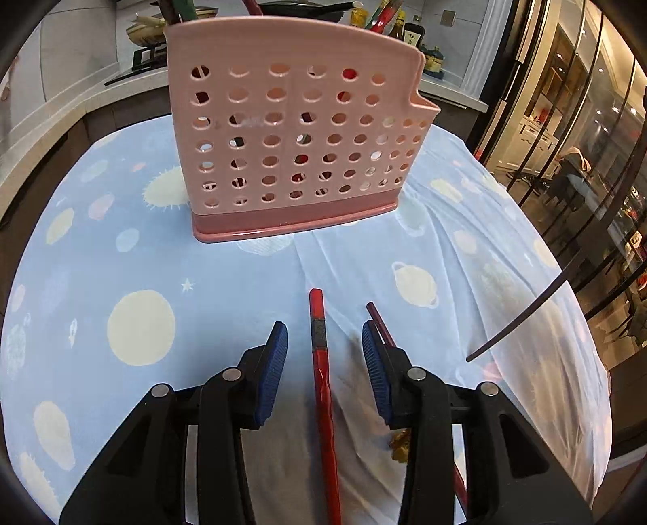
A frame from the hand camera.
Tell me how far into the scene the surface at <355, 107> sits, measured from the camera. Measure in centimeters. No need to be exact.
approx. 12 cm
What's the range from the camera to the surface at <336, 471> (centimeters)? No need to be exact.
approx. 9 cm
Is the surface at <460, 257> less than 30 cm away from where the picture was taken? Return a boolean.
true
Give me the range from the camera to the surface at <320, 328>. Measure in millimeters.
approx. 140 mm
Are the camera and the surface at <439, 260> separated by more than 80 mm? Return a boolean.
true
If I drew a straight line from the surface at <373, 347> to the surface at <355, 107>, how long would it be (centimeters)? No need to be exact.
approx. 13 cm
